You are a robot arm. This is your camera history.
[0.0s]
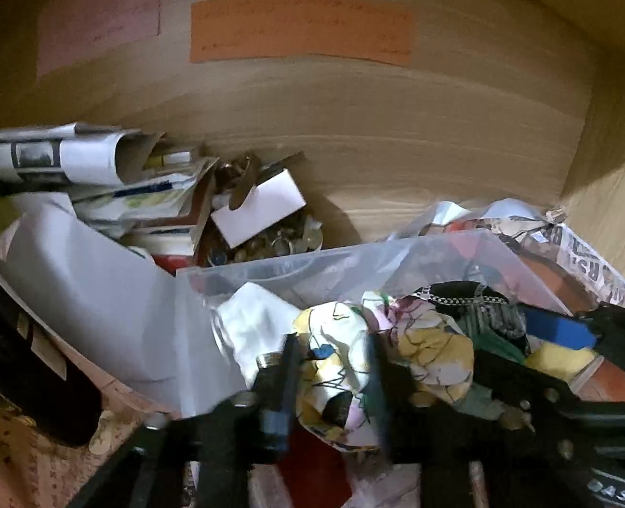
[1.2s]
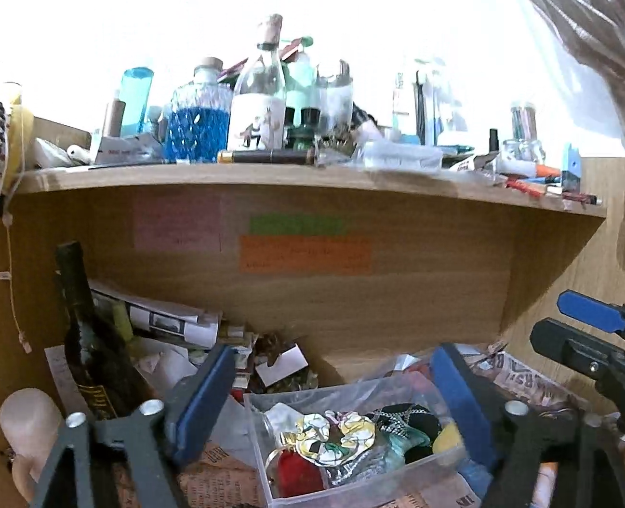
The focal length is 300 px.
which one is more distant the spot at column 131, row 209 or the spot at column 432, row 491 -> The spot at column 131, row 209.
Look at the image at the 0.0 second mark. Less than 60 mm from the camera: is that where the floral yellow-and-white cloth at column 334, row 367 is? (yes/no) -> No.
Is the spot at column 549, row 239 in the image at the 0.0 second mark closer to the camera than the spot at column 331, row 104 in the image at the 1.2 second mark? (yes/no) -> No.
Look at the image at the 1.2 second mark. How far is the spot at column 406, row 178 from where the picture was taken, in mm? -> Approximately 227 mm.
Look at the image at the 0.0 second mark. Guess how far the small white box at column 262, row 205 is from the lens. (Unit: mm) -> Approximately 231 mm.
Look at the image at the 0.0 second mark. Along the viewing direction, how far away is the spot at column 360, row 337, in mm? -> Approximately 119 mm.
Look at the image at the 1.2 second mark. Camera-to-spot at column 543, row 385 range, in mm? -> Approximately 381 mm.
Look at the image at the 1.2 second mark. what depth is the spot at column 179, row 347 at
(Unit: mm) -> Approximately 314 mm.
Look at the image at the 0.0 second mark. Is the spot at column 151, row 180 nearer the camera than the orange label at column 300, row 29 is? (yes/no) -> Yes.
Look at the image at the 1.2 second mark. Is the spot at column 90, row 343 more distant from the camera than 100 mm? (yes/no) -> Yes.
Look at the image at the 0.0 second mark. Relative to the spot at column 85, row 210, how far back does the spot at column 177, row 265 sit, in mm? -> Approximately 59 mm.
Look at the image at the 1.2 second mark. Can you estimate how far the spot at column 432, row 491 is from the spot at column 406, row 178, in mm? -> Approximately 342 mm.
